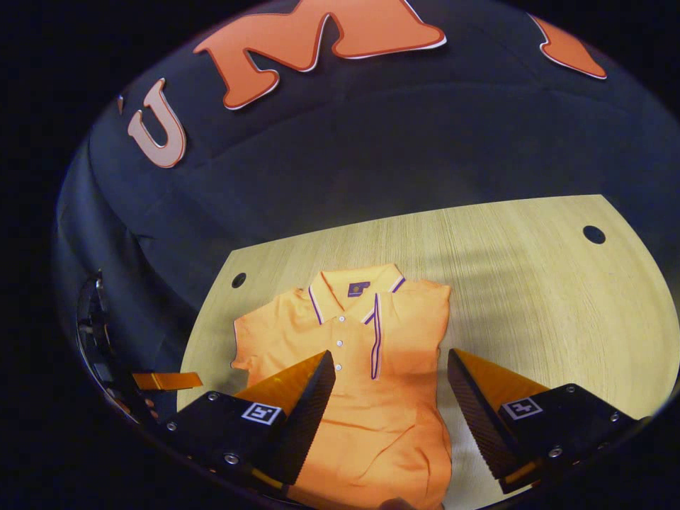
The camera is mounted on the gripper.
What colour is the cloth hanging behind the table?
The cloth behind the table is black.
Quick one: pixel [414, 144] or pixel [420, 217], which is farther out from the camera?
Pixel [420, 217].
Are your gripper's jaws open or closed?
Open
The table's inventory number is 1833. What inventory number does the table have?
Number 1833
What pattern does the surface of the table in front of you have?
Light wood grain
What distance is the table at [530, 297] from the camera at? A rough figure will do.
23 cm.
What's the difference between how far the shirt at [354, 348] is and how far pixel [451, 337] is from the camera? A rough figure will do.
5 cm.
